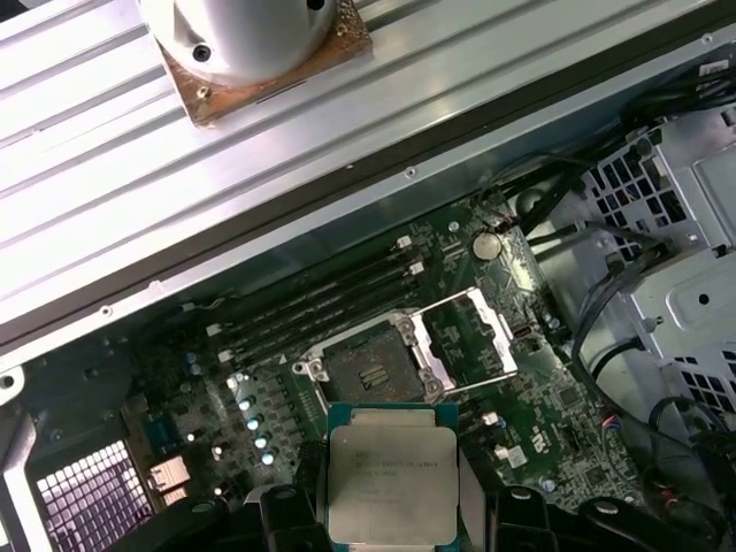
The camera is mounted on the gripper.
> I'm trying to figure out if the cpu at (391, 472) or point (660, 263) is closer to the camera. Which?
The cpu at (391, 472) is closer.
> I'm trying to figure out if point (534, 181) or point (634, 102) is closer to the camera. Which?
Point (634, 102) is closer.
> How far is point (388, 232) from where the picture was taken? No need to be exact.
It's about 334 mm away.
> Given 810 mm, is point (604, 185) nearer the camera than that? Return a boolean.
True
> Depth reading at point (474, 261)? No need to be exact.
334 mm or so.
